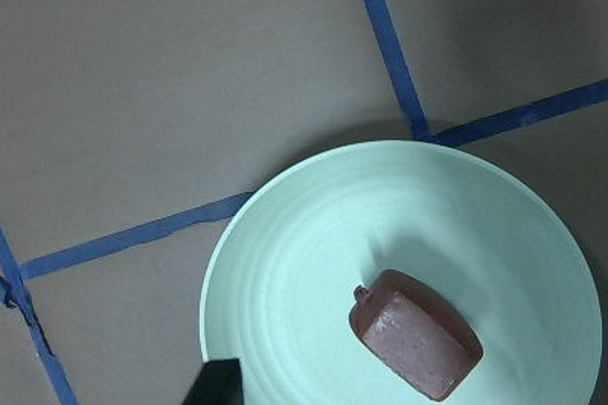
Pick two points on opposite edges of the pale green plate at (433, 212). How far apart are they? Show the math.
Physical size ≈ 19.6 cm
Opposite edges: (200, 313), (599, 313)
Apparent size = 599 − 200 = 399 px
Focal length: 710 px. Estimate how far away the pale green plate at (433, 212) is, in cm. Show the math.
Distance = focal length × physical size ÷ apparent size = 710 × 19.6 ÷ 399 = 34.9 cm
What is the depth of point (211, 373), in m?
0.138
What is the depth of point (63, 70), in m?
0.367
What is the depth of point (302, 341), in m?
0.376
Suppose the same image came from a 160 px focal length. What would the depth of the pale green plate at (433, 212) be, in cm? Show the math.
Distance = focal length × physical size ÷ apparent size = 160 × 19.6 ÷ 399 = 7.9 cm
